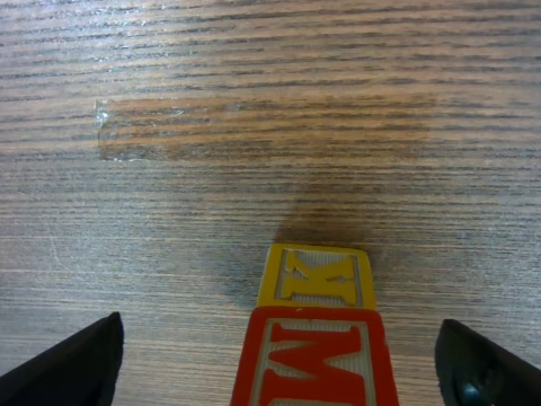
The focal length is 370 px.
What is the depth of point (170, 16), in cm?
8.9
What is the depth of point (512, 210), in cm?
10.1
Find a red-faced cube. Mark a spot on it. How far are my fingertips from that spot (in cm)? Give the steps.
Where the fingertips would meet: at (278, 336), depth ≈ 9.5 cm
Red-faced cube: at (313, 359), depth ≈ 7.4 cm
Forward = object depth − fingertip depth = 7.4 − 9.5 = -2.1 cm
Right of the fingertips ≈ 0.7 cm
Down from the fingertips ≈ -0.3 cm
Distance = √(forward² + right² + down²) = √((-2.1)² + 0.7² + (-0.3)²) = 2.2 cm
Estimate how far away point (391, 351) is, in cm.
13.1
